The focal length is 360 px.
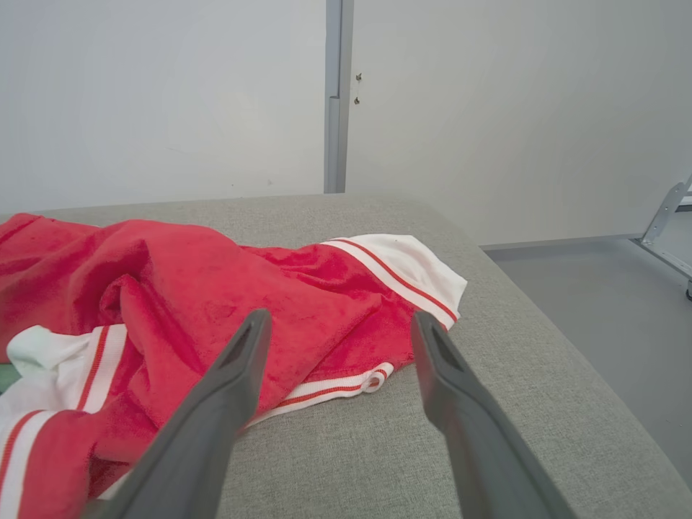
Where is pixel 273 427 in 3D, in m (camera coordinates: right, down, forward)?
(-0.045, 0.104, 0.212)

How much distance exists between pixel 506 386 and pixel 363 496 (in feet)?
0.45

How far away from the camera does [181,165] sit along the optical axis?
60.5 cm

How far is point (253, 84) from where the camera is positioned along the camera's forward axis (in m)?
0.58

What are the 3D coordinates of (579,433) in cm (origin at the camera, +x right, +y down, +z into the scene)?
(15.6, 11.6, 22.8)

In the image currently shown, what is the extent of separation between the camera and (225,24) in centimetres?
53.6

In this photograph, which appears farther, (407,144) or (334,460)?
(407,144)

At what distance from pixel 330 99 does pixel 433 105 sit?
0.20 metres

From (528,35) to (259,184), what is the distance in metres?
0.56

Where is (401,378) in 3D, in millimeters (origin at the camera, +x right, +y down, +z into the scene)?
(40, 86, 253)

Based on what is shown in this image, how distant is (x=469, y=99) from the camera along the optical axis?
0.70 metres

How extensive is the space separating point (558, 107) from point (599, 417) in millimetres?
728

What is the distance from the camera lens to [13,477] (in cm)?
13.7

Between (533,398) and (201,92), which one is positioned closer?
(533,398)

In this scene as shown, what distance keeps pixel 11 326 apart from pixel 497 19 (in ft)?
2.61

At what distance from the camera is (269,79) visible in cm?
58.6

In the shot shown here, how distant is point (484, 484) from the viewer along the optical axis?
0.06m

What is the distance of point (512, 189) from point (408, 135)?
0.997 feet

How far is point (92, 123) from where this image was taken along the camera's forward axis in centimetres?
53.9

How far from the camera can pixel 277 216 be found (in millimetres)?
472

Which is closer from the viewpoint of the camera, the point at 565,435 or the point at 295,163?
the point at 565,435
